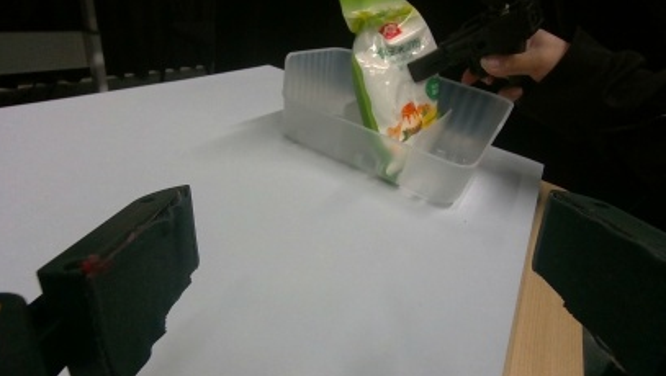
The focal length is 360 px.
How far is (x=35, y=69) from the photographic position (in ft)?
4.88

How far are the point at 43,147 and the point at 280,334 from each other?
0.28m

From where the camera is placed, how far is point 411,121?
387mm

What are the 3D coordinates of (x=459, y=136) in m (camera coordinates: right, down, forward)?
(0.155, -0.063, 0.437)

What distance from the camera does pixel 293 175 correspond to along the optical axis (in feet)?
1.17

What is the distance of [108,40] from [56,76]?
0.39 m

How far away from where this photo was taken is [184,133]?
38.9 cm

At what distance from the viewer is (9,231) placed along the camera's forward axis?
0.23 metres

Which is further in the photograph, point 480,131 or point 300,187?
point 480,131

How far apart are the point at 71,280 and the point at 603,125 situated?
0.45 meters

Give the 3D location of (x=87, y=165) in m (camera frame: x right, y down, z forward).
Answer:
(-0.214, -0.019, 0.307)

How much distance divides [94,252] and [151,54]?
2.84 metres

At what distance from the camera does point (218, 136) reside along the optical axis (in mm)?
399

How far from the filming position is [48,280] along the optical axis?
0.174 ft

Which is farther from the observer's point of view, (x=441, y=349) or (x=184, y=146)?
(x=184, y=146)

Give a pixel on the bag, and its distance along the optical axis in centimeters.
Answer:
(390, 71), 37.0 centimeters

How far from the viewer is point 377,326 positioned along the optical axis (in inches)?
8.72
